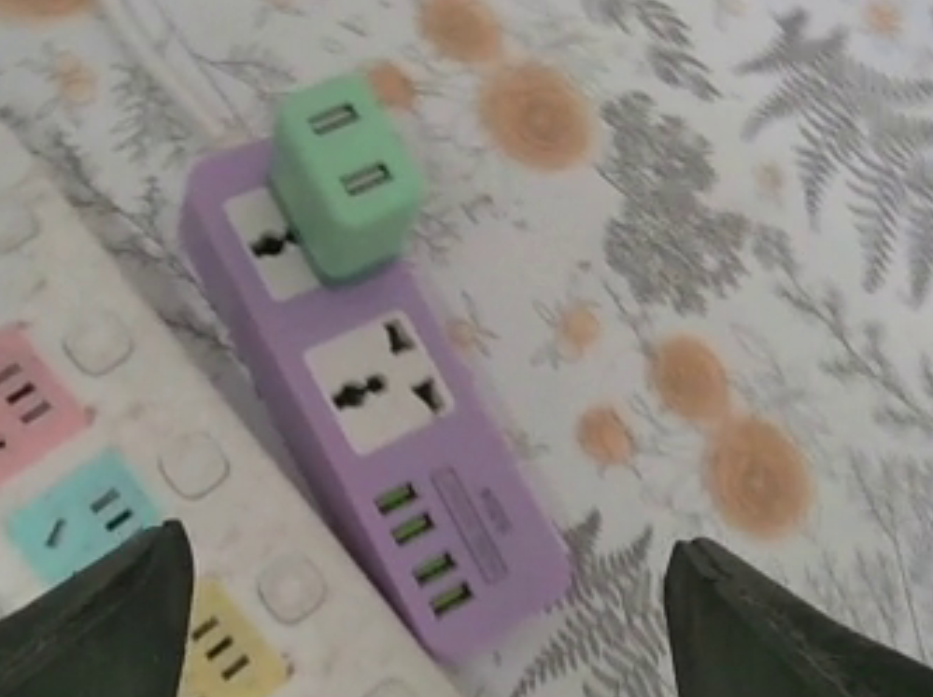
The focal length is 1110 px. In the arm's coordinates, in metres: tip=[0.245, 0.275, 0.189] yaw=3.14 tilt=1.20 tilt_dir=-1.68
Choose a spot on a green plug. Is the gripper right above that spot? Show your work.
Green plug: at (354, 174)
Spot straight below the gripper: (277, 661)
Error right in the image: about 0.007 m
Error up in the image: about 0.116 m
Image right, in the arm's axes = (cos(yaw), sin(yaw)) = (cos(3.14), sin(3.14)) = (-1.000, 0.002)
Image up, in the arm's axes = (-sin(yaw), cos(yaw)) = (-0.002, -1.000)
Move = error right * image right + error up * image up = 0.007 * (-1.000, 0.002) + 0.116 * (-0.002, -1.000) = (-0.007, -0.116) m
Target = tip + move = (0.245, 0.275) + (-0.007, -0.116) = (0.238, 0.159) m
Distance to move = sqrt((-0.007)^2 + (-0.116)^2) = 0.116 m
Lined up (within 0.02 m)? 0.116 >= 0.02, so no
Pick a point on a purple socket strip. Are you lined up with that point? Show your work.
Purple socket strip: at (382, 424)
Spot straight below the gripper: (277, 661)
Error right in the image: about 0.026 m
Error up in the image: about 0.066 m
Image right, in the arm's axes = (cos(yaw), sin(yaw)) = (cos(3.14), sin(3.14)) = (-1.000, 0.002)
Image up, in the arm's axes = (-sin(yaw), cos(yaw)) = (-0.002, -1.000)
Move = error right * image right + error up * image up = 0.026 * (-1.000, 0.002) + 0.066 * (-0.002, -1.000) = (-0.026, -0.066) m
Target = tip + move = (0.245, 0.275) + (-0.026, -0.066) = (0.219, 0.209) m
Distance to move = sqrt((-0.026)^2 + (-0.066)^2) = 0.071 m
Lined up (within 0.02 m)? 0.071 >= 0.02, so no
